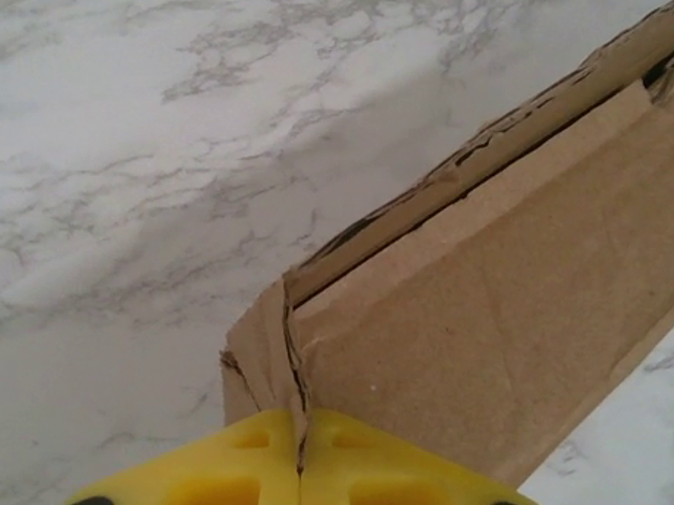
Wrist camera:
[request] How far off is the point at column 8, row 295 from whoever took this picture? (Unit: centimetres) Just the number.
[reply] 29.2
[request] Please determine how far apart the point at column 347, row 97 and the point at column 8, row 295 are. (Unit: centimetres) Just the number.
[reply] 24.6
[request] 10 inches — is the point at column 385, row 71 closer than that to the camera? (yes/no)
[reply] no
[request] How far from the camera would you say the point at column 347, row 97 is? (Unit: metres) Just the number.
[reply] 0.397
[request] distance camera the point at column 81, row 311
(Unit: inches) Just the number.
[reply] 11.4
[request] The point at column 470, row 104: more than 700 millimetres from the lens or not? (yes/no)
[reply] no
